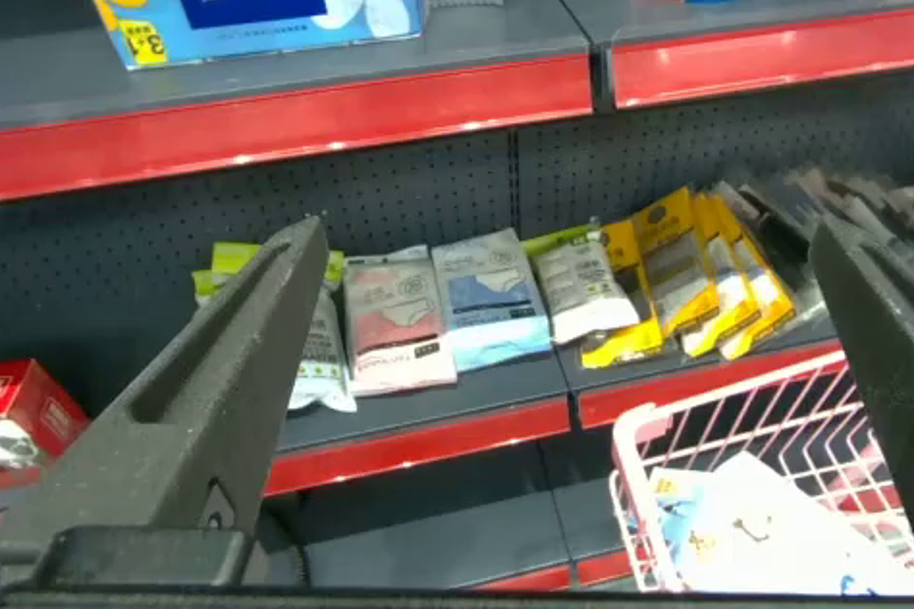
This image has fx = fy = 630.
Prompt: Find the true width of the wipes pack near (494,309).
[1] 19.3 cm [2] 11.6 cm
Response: [2]

